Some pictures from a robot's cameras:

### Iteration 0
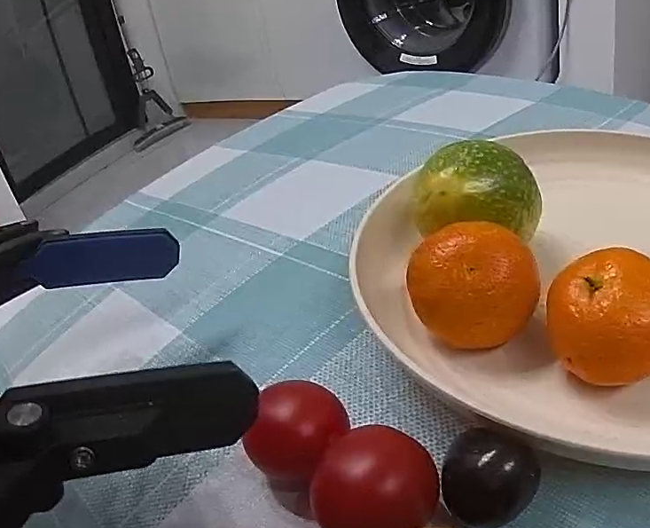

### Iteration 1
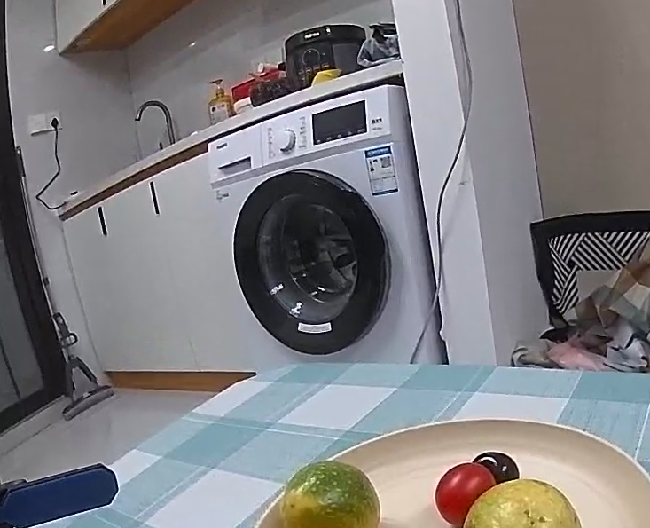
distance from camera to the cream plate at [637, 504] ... 19.8 cm.
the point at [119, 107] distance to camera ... 254.0 cm.
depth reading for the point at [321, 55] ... 161.9 cm.
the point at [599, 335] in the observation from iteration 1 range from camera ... 138.6 cm.
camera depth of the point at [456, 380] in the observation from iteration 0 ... 15.8 cm.
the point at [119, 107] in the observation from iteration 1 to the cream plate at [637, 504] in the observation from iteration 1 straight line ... 278.7 cm.
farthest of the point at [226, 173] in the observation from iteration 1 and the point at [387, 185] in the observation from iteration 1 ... The point at [226, 173] in the observation from iteration 1.
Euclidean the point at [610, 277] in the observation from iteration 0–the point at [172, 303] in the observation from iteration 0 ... 19.5 cm.
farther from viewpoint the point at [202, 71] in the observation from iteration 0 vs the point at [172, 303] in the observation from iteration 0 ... The point at [202, 71] in the observation from iteration 0.
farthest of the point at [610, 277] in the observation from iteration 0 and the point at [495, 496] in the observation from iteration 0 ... The point at [610, 277] in the observation from iteration 0.
